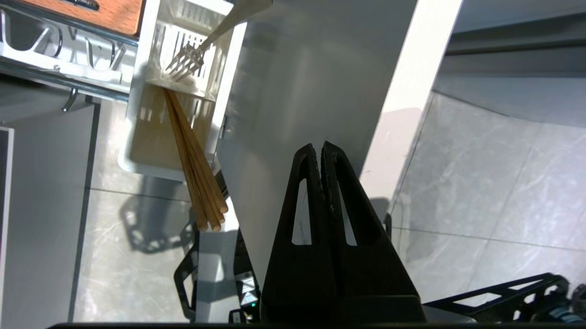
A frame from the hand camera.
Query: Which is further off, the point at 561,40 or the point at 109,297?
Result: The point at 109,297.
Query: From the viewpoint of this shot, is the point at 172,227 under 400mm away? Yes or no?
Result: No.
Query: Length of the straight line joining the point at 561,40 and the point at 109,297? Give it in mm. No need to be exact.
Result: 1313mm.
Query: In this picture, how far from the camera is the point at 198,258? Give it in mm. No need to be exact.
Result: 725mm.
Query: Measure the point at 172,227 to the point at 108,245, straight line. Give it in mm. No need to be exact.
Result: 192mm.
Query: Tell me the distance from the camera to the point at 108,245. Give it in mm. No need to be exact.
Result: 917mm.
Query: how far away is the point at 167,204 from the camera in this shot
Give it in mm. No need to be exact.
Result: 934mm.
